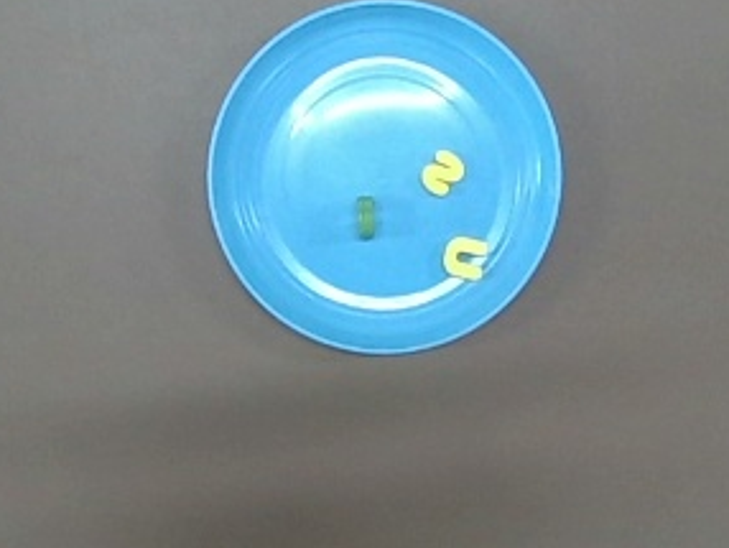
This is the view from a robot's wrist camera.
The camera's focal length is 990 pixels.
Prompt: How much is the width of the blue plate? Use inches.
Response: About 8 inches, judging by the image.

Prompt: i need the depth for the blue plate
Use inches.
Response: 22 inches, roughly.

